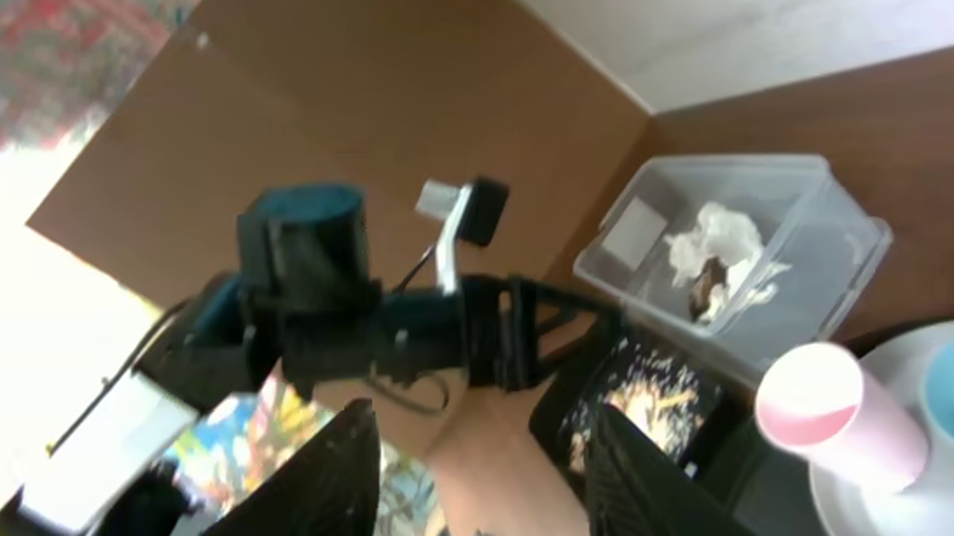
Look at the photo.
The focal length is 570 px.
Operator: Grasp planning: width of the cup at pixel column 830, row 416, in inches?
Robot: around 2.6 in
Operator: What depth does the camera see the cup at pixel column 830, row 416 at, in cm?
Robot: around 36.4 cm
